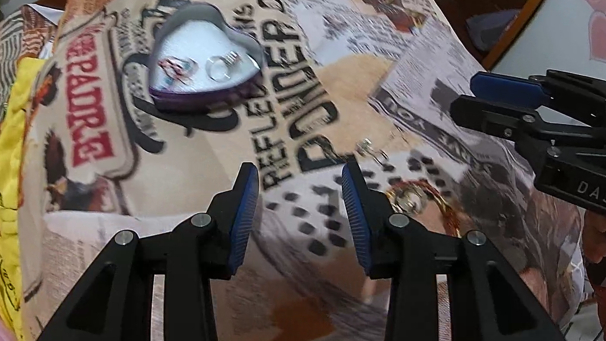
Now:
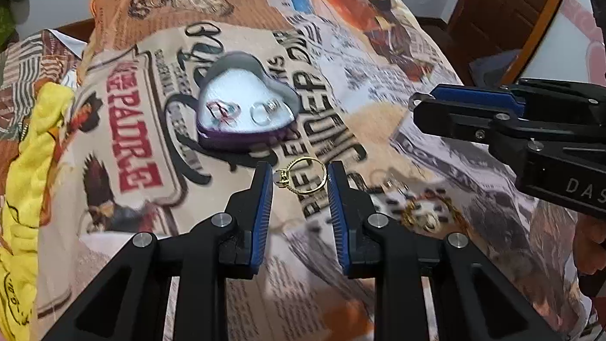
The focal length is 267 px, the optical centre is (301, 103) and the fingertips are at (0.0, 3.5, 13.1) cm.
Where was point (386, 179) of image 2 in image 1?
[361, 145]
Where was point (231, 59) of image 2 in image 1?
[190, 10]
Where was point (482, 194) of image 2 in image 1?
[476, 165]
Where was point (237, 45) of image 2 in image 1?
out of view
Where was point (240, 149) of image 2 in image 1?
[197, 109]
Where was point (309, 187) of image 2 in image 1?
[270, 152]
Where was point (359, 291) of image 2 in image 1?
[314, 282]
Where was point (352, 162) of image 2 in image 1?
[321, 124]
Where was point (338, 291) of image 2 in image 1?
[290, 282]
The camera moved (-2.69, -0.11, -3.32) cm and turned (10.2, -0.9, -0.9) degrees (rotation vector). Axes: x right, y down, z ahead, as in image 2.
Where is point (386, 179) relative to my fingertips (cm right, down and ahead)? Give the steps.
In image 1: (361, 145)
Lens distortion: too large to triangulate
Depth by eye ≈ 21.1 cm
Right of the camera ≈ 7.3 cm
Down from the camera ≈ 6.4 cm
From the fingertips = (right, down, depth) - fingertips = (7.3, 6.4, 21.1) - (0.0, 3.5, 13.1) = (7.3, 2.9, 8.0) cm
Between the fingers? no
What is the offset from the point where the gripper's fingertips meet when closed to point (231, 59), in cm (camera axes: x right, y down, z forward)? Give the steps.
In image 1: (190, 10)
Lens distortion: too large to triangulate
Depth by eye ≈ 27.4 cm
Right of the camera ≈ -7.4 cm
Down from the camera ≈ -4.7 cm
From the fingertips = (right, down, depth) - fingertips = (-7.4, -4.7, 27.4) - (0.0, 3.5, 13.1) = (-7.4, -8.2, 14.3) cm
Between the fingers? no
